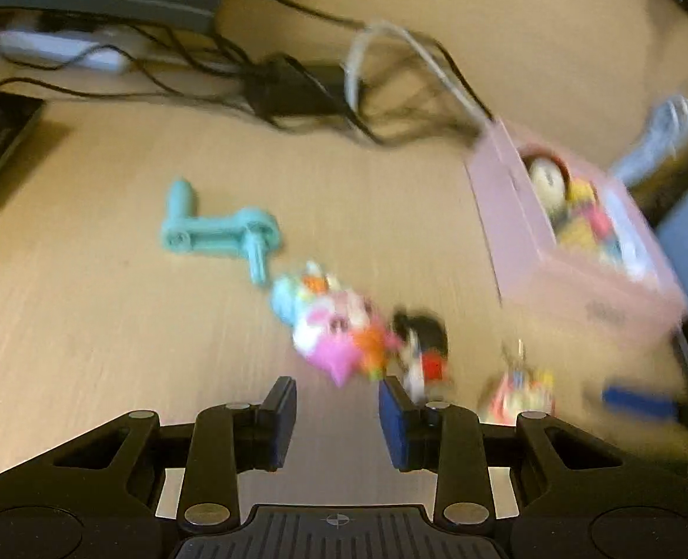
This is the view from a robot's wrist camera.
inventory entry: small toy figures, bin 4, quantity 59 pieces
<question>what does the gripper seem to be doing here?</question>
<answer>it looks like it's about to pick up the small colorful toys on the table.</answer>
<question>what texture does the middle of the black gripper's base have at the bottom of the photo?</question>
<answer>ridged parallel lines</answer>
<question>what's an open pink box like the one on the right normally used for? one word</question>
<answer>storage</answer>
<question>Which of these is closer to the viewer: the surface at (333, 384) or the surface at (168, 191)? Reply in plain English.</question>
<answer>Of the surface at (168, 191) and the surface at (333, 384), the one nearer the lens is the surface at (333, 384).</answer>
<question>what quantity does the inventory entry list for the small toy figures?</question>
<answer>59 pieces</answer>
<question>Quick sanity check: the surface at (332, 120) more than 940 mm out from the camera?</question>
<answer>Nope.</answer>
